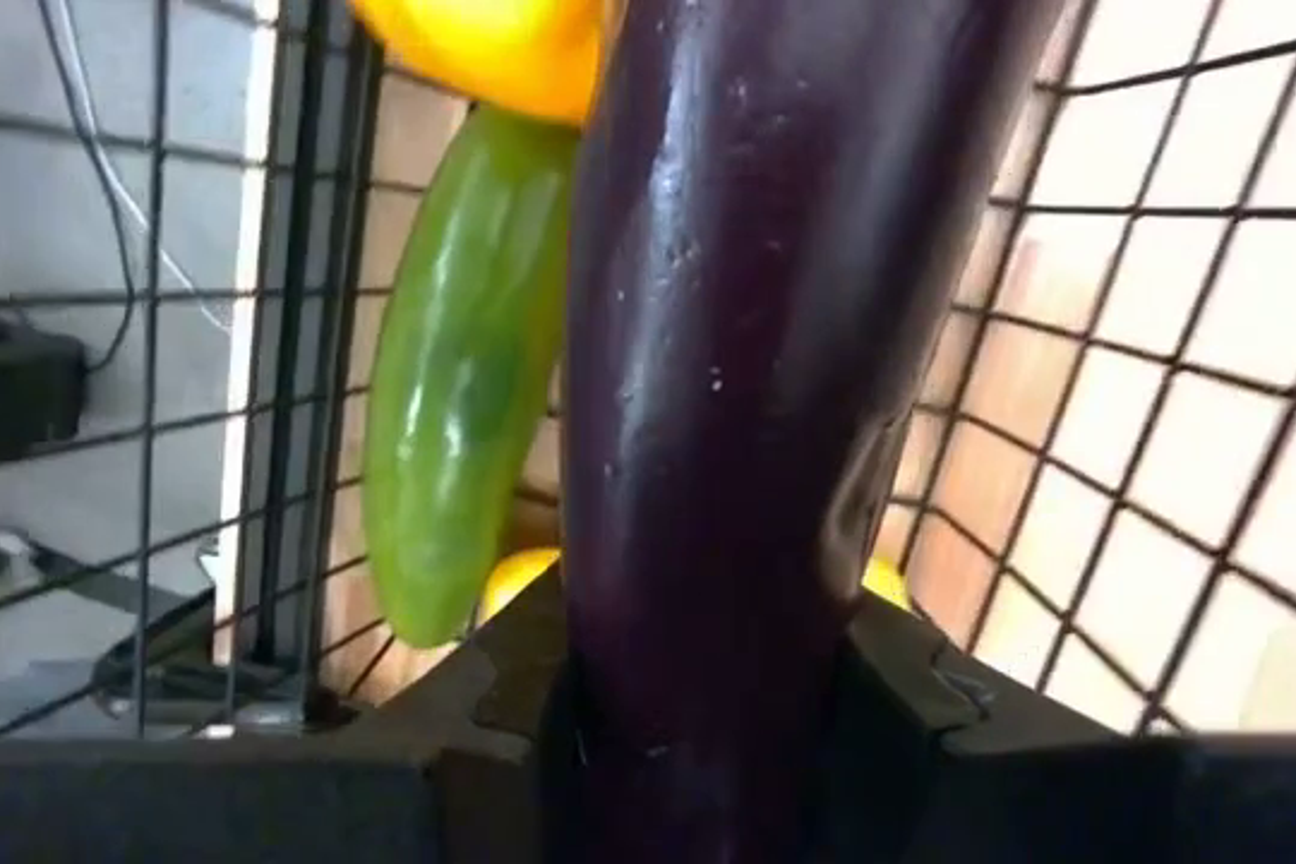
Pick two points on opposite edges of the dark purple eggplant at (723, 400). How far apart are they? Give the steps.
True span ≈ 3.1 cm
Edge pixels: (568, 352), (889, 451)
Apparent span = √((889 − 568)² + (451 − 352)²) = 336 px
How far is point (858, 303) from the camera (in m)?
0.062
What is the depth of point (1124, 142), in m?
0.193
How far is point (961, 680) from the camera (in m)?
0.067
